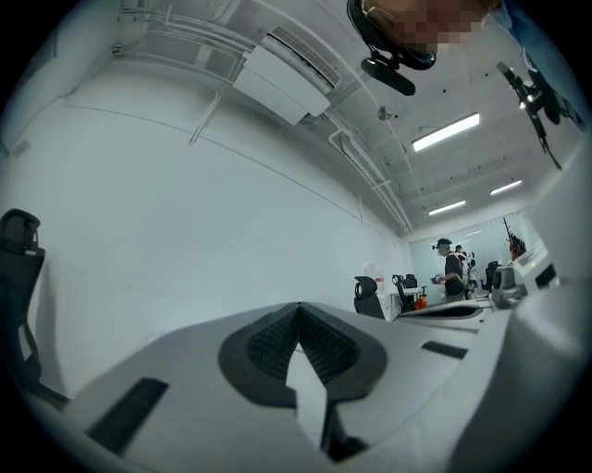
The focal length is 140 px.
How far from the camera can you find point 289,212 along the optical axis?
4.206 feet

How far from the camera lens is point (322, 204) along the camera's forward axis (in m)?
1.649

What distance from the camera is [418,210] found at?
368.4 centimetres

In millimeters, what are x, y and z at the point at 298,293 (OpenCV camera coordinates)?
(19, 494, 1120)

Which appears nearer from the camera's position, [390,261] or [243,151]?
[243,151]

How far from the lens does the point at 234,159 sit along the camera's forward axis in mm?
1042

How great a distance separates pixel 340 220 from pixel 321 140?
4.604 feet

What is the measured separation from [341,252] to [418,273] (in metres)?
4.286

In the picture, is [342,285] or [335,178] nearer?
[342,285]

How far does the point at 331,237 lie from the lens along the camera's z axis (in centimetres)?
159.5

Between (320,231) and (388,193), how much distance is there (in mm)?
2196

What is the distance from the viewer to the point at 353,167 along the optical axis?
259.0 cm

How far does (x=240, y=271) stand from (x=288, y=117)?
1.635m

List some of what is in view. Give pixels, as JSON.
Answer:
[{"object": "person", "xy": [452, 271]}]

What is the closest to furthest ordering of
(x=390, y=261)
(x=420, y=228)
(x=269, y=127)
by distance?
(x=269, y=127) → (x=390, y=261) → (x=420, y=228)

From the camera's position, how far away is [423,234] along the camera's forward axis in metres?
3.665

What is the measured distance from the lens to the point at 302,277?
46.97 inches

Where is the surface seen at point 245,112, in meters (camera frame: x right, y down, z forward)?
(-0.576, -1.404, 1.237)
